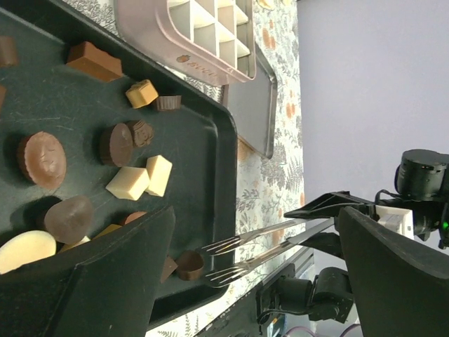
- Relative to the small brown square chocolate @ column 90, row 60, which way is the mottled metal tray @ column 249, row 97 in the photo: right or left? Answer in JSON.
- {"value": "right"}
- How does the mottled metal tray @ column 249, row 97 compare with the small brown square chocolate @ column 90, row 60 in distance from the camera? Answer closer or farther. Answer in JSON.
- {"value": "farther"}
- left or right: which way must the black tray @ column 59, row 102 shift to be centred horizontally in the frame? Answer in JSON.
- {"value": "right"}
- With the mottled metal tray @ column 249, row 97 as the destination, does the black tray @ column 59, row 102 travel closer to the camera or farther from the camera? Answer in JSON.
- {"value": "farther"}
